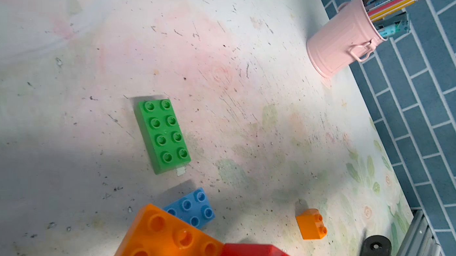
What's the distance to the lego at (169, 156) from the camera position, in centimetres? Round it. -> The z-distance from the camera to the lego at (169, 156) is 20 cm.
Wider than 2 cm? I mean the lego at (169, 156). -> Yes.
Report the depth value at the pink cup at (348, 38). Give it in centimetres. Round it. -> The depth of the pink cup at (348, 38) is 40 cm.
